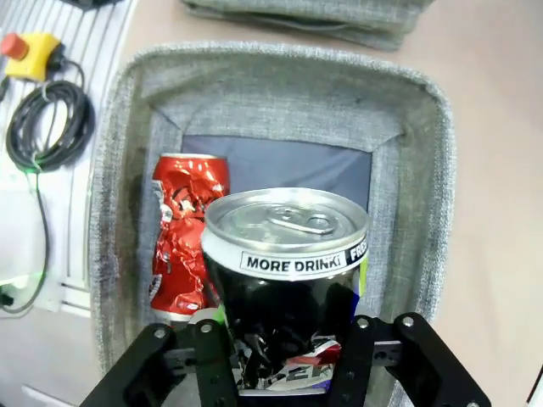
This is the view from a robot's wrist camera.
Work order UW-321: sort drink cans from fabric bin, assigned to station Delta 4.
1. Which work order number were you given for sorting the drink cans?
UW-321
2. Which object, the crushed red can located at [183, 232] or the point at [349, 155], has more distance to the camera? Return JSON.
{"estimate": "point at [349, 155]"}
3. between the point at [75, 86] and the dark can located at [287, 279] which is further from camera
Return JSON.
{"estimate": "point at [75, 86]"}
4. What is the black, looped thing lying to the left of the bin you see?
A coiled cable
5. Work out how far the point at [493, 150] is from the camera's viewpoint. Use inches. Return JSON.
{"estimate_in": 10}
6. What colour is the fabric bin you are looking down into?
The fabric bin is grey.
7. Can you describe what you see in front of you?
I see my gripper at a dark drink can above a grey fabric bin that has a crushed can inside, with a coiled cable off to the left.
